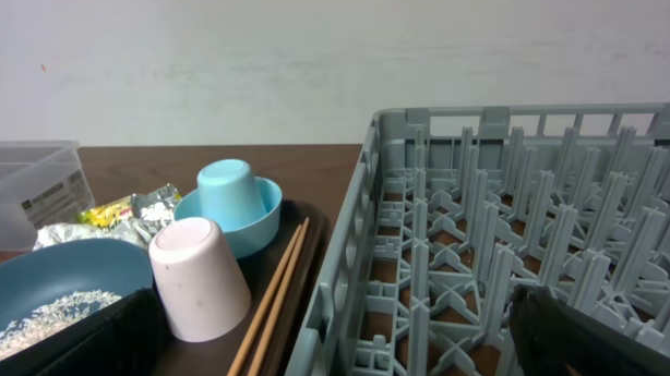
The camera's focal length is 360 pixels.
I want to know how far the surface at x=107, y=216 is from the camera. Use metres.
0.42 meters
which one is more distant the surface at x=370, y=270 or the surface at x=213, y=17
the surface at x=213, y=17
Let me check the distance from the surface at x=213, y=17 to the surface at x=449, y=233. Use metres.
0.49 meters
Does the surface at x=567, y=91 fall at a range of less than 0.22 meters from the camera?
no
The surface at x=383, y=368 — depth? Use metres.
0.25 meters
